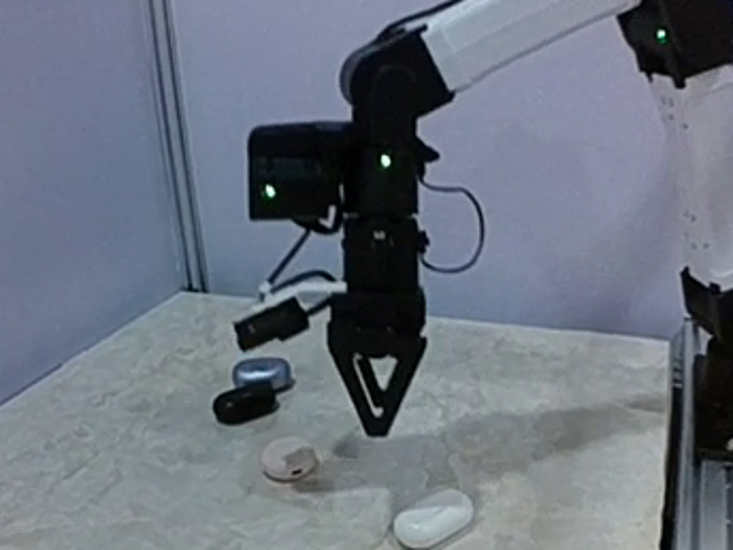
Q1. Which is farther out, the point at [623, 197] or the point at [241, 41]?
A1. The point at [241, 41].

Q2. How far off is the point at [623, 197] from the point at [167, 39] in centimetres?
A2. 67.7 centimetres.

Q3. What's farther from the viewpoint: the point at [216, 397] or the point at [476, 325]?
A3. The point at [476, 325].

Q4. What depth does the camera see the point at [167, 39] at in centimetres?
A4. 101.6 centimetres.

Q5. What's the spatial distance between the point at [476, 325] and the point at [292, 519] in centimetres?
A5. 41.5 centimetres.

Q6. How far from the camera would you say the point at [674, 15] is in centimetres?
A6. 48.2 centimetres.

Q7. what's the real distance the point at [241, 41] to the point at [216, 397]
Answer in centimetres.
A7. 51.4 centimetres.

